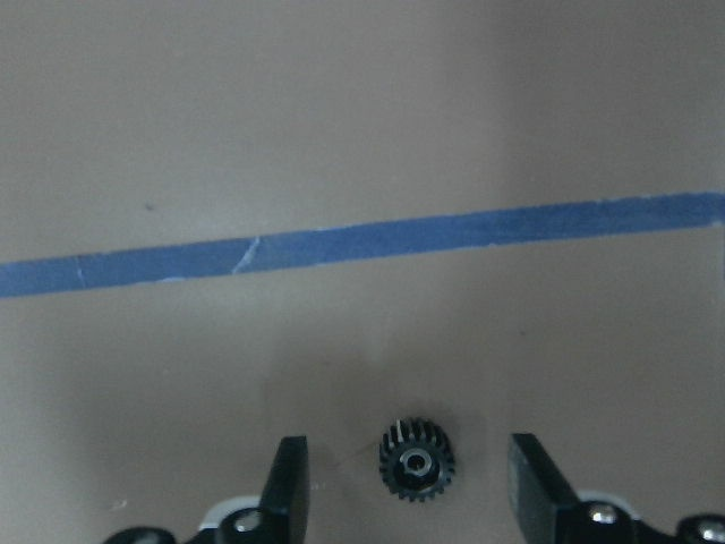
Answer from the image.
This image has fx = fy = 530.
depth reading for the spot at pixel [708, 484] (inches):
6.4
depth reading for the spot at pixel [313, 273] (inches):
5.9
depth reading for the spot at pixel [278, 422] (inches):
6.2
